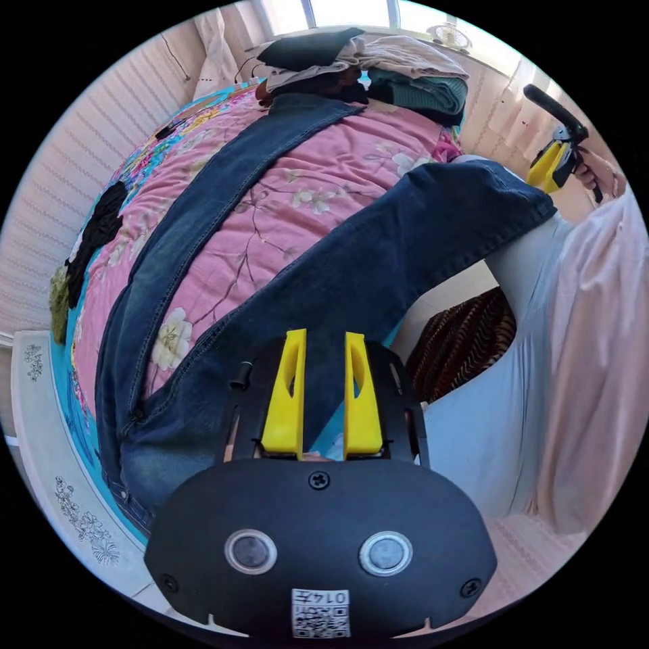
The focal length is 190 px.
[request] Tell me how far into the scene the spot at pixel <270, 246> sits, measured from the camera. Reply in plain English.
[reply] About 27.1 cm from the camera.
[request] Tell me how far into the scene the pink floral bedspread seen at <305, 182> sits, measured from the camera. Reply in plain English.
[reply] About 28.1 cm from the camera.
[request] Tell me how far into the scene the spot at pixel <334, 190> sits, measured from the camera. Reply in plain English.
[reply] About 27.2 cm from the camera.
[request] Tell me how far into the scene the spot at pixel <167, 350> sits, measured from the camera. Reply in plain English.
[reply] About 26.2 cm from the camera.
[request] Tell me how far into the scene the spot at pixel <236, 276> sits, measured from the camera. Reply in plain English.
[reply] About 27.1 cm from the camera.
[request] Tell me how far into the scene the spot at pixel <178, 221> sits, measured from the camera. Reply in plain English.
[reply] About 30.5 cm from the camera.
